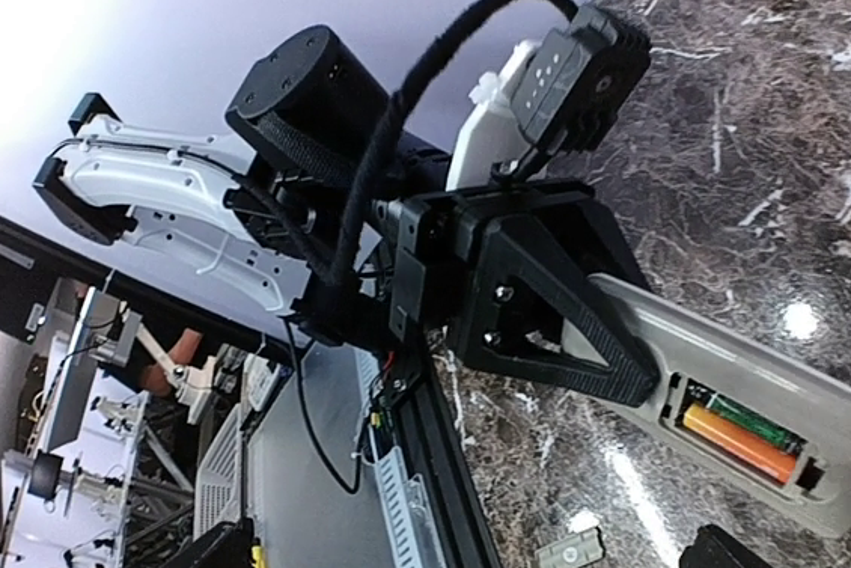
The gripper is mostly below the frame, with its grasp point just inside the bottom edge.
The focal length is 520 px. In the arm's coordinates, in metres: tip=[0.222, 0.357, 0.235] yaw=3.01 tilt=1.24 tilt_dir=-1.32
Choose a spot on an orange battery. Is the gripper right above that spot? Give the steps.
Orange battery: at (741, 442)
Spot straight below the gripper: (785, 562)
Error right in the image ≈ 0.030 m, ignoring height (the point only appears left of the landing spot because of the viewpoint)
Error up in the image ≈ 0.035 m
Image right, in the arm's axes = (cos(yaw), sin(yaw)) = (cos(3.01), sin(3.01)) = (-0.991, 0.131)
Image up, in the arm's axes = (-sin(yaw), cos(yaw)) = (-0.131, -0.991)
Move = error right × image right + error up × image up = 0.030 × (-0.991, 0.131) + 0.035 × (-0.131, -0.991) = (-0.034, -0.031) m
New position = tip + move = (0.222, 0.357) + (-0.034, -0.031) = (0.188, 0.326) m
Length of the move = √((-0.034)² + (-0.031)²) = 0.046 m
Lined up (within 0.02 m)? 0.046 ≥ 0.02, so no
